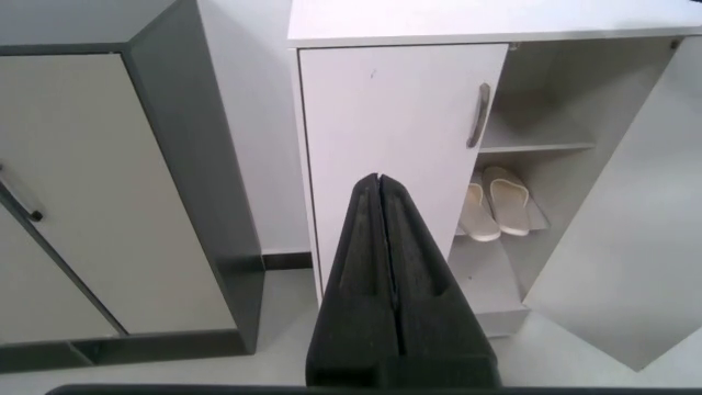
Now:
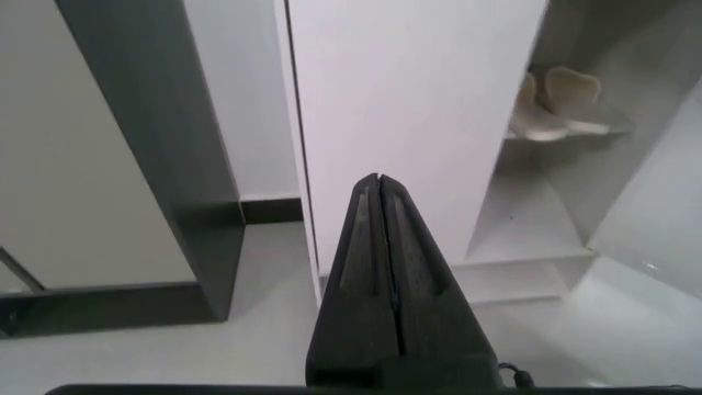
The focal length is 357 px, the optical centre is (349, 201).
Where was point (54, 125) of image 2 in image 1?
[158, 244]
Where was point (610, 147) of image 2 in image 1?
[537, 233]
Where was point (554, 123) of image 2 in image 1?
[493, 227]
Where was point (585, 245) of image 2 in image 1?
[522, 302]
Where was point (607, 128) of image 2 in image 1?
[527, 232]
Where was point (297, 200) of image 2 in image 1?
[308, 253]
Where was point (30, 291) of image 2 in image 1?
[118, 335]
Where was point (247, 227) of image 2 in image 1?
[267, 274]
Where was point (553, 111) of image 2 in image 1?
[494, 213]
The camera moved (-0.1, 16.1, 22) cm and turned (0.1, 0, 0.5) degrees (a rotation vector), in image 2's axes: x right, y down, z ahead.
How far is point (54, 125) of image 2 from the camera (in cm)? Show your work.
Match in image 1: (158, 244)
Lens distortion: small
Corrected for the turn = (158, 244) rotated by (-0.1, 0, -0.5) degrees = (158, 246)
Disparity in y = 246 - 125 = 121 px
Pixels from centre = 246 - 201 = 45 px
Depth = (focal length * move down - pixels from centre * move ahead) / disparity = (357 * 16.1 - 45 * 22) / 121 = (5747.7 - 990) / 121 = 4757.7 / 121 = 39.3 cm
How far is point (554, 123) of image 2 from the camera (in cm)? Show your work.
Match in image 1: (493, 227)
Lens distortion: small
Corrected for the turn = (493, 227) rotated by (-0.1, 0, -0.5) degrees = (493, 226)
Disparity in y = 226 - 123 = 103 px
Pixels from centre = 226 - 201 = 25 px
Depth = (focal length * move down - pixels from centre * move ahead) / disparity = (357 * 16.1 - 25 * 22) / 103 = (5747.7 - 550) / 103 = 5197.7 / 103 = 50.5 cm
